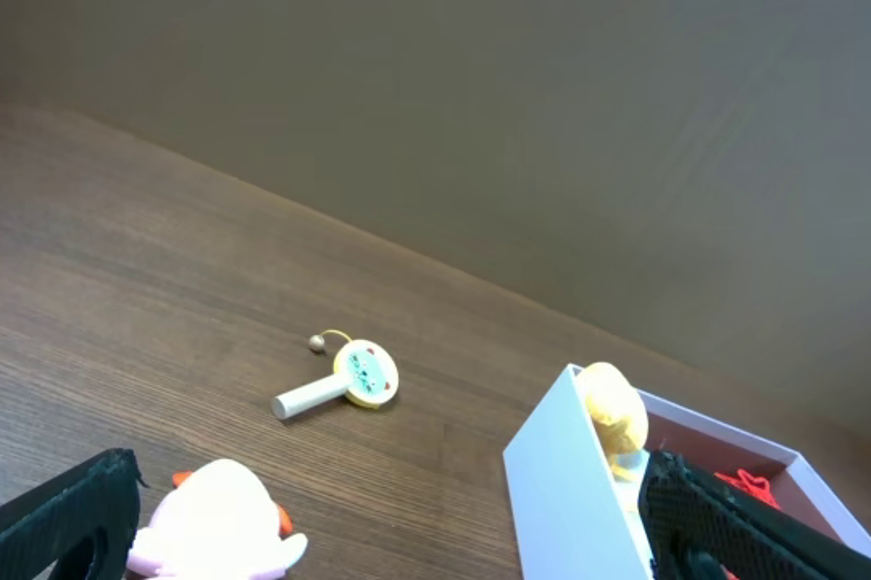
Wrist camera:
**Subtracting the camera distance of the yellow disc rattle at x=365, y=377 from that of the pink toy at x=210, y=537, is the result negative or positive?**
Negative

**After img = np.fliplr(img), which side of the pink toy at x=210, y=537 is the yellow disc rattle at x=365, y=377 on, left or right?**
Left

**Suppose someone mistakenly exchanged the positions of the pink toy at x=210, y=537 and the yellow disc rattle at x=365, y=377. Would the yellow disc rattle at x=365, y=377 end up on the right or left of the pink toy at x=210, y=537 from this camera's view?**
Left

